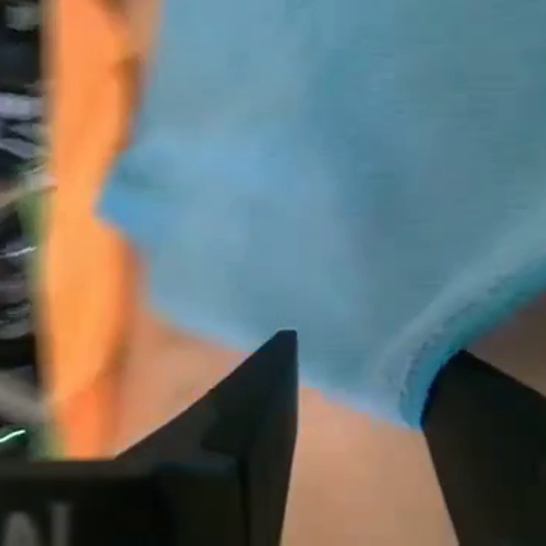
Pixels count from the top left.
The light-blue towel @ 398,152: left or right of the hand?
right
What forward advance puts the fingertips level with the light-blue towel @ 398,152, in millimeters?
49mm
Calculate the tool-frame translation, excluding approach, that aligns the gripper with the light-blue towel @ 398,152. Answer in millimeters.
right: 12mm, up: 39mm
